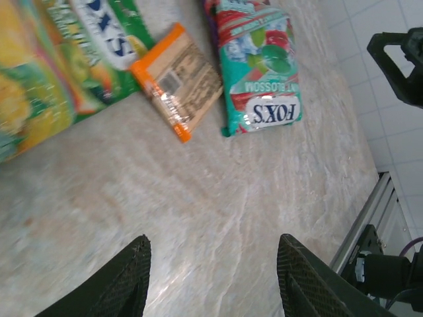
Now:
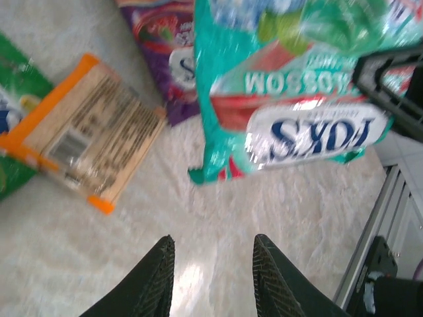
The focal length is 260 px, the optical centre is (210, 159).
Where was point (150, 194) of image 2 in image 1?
[204, 134]
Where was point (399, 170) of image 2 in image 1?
[389, 177]
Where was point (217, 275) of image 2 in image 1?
[246, 212]
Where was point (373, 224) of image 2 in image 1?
[366, 214]
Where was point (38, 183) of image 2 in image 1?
[131, 102]
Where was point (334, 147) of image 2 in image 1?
moved
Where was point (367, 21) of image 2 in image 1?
moved
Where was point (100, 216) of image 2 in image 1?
[170, 139]
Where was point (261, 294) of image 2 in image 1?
on the gripper
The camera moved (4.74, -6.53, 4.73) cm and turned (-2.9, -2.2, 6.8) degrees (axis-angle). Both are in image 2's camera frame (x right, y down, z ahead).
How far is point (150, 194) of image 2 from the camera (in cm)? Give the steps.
In image 1: (204, 134)
Lens distortion: small
Corrected for the turn = (204, 134) rotated by (2.9, 2.2, -6.8) degrees = (210, 121)
Shift in y = 121 - 194 = -73 px
Pixels from centre = 121 - 159 = -38 px
Depth = (focal length * move down - pixels from centre * move ahead) / shift = (260 * (-6.53) - (-38) * 4.73) / (-73) = (-1697.8 - (-179.74)) / (-73) = -1518.06 / (-73) = 20.8 cm
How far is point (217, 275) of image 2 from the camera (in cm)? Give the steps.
In image 1: (246, 212)
Lens distortion: small
Corrected for the turn = (246, 212) rotated by (2.9, 2.2, -6.8) degrees = (261, 194)
Shift in y = 194 - 275 = -81 px
Pixels from centre = 194 - 159 = 35 px
Depth = (focal length * move down - pixels from centre * move ahead) / shift = (260 * (-6.53) - 35 * 4.73) / (-81) = (-1697.8 - 165.55) / (-81) = -1863.35 / (-81) = 23.0 cm
